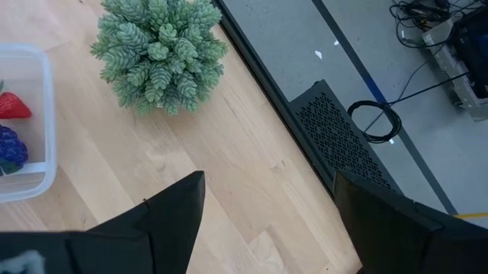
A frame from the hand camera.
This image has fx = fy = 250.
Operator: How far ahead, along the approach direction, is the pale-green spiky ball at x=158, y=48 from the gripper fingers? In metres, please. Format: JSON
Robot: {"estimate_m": 0.156}
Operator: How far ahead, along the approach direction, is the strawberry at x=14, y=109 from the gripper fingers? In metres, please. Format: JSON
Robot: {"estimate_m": 0.185}
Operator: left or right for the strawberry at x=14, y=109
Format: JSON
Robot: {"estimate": "left"}
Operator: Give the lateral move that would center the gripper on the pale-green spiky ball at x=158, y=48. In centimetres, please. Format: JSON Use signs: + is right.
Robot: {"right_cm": -9.5}
